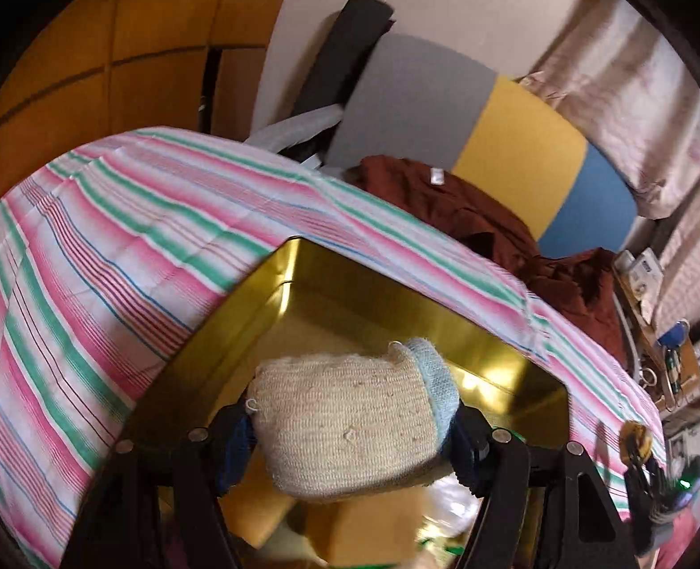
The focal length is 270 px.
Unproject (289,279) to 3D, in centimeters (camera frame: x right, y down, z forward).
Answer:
(-4.8, -0.4, 21.5)

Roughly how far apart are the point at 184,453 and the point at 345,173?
0.85 m

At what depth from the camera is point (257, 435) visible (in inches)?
2.92

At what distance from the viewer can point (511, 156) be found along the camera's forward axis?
660 mm

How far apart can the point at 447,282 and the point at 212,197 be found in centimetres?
28.3

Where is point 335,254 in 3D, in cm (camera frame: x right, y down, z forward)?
(-1.0, -2.1, 19.1)

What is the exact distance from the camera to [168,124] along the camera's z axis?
24.42 inches

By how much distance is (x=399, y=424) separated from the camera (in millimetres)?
73

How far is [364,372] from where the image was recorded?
0.08 m

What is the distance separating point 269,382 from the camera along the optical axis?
0.261 ft

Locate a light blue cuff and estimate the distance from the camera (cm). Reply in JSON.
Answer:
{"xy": [437, 381], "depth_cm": 8.4}

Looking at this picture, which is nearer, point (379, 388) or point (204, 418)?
point (379, 388)

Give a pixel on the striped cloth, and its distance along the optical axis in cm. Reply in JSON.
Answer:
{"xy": [128, 227], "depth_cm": 21.3}

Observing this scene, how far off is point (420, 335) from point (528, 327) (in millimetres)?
183

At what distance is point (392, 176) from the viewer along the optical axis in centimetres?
68.9

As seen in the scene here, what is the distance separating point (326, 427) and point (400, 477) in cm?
3.0

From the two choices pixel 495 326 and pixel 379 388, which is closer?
pixel 379 388

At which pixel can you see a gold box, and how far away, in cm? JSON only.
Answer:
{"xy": [279, 280], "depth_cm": 20.5}

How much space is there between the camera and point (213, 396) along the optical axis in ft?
0.49

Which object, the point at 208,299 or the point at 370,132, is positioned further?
the point at 370,132
